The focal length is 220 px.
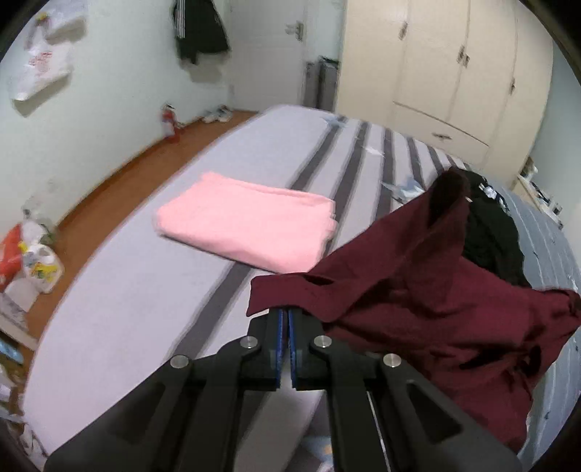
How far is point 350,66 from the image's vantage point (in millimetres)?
1085

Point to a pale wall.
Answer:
(108, 108)

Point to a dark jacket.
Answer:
[199,32]

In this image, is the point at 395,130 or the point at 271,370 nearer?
the point at 271,370

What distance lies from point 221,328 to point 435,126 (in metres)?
1.632

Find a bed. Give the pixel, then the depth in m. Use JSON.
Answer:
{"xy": [152, 290], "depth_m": 0.322}

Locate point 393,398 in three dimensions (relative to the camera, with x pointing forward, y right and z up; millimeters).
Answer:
(49, 33, -51)

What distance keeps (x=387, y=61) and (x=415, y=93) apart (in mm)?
278

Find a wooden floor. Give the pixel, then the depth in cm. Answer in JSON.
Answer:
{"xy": [108, 189], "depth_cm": 124.2}

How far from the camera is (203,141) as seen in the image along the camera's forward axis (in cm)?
167.6

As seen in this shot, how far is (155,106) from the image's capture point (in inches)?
56.65

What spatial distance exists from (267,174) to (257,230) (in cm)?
21.4

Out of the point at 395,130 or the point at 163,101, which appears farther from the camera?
the point at 163,101

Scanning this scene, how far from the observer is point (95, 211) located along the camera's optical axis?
42.84 inches

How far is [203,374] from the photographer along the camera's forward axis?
0.212ft

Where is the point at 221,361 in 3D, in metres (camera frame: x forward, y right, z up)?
(0.067, -0.023, -0.044)

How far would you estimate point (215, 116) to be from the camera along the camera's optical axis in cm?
197.1

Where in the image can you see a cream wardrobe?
(453, 73)

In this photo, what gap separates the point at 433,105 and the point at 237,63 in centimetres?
189.6

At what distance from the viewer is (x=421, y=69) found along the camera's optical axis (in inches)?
35.41

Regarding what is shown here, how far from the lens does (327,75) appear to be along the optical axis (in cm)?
127.7

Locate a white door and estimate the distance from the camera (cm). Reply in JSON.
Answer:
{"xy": [268, 54], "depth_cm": 161.8}
